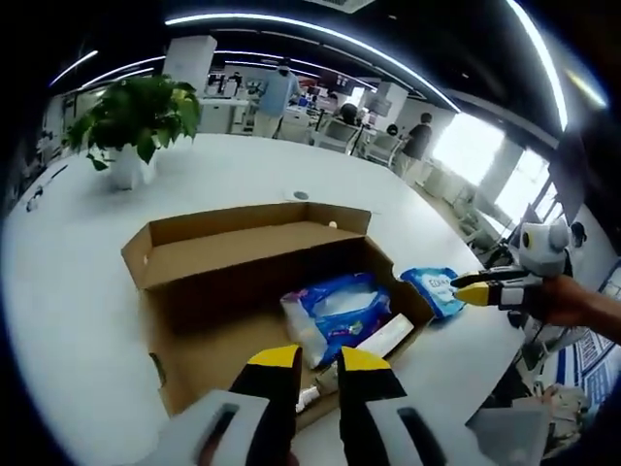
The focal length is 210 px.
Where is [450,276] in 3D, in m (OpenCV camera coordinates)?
(0.303, 0.055, 0.401)

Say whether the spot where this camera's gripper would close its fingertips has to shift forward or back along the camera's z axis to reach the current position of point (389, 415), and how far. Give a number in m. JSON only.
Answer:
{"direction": "back", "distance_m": 0.073}

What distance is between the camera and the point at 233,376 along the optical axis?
0.180m

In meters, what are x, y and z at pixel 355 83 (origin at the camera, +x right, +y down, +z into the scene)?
(0.523, -2.465, 2.190)

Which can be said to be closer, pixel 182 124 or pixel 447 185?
pixel 182 124

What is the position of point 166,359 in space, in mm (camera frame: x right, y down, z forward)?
(-132, 92, 121)

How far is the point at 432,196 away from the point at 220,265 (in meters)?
4.448

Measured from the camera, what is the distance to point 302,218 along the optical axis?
0.399 metres

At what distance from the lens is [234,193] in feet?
1.430

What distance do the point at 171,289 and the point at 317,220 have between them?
0.928 feet

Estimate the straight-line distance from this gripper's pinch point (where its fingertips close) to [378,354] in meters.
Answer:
0.106

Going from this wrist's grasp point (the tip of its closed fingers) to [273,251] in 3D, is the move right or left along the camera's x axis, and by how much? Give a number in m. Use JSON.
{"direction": "left", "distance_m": 0.049}

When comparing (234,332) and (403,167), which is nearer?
(234,332)

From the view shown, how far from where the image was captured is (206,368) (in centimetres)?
17.4

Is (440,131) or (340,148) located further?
(440,131)

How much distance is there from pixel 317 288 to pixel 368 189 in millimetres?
562

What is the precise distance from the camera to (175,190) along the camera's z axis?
379 millimetres

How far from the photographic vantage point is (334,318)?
0.717ft

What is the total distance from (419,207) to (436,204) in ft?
10.389

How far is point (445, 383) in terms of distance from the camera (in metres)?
0.238

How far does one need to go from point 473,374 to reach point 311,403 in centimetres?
32.9

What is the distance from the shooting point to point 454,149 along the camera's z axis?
11.122 ft

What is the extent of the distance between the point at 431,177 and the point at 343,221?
14.128 feet

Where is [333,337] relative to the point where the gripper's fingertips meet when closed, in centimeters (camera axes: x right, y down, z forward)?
(1.8, 4.4, 8.8)

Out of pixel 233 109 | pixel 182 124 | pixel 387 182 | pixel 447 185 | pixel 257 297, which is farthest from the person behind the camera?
pixel 447 185

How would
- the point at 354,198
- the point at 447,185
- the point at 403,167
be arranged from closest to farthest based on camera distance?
the point at 354,198 → the point at 403,167 → the point at 447,185

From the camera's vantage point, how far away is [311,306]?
22.7 centimetres
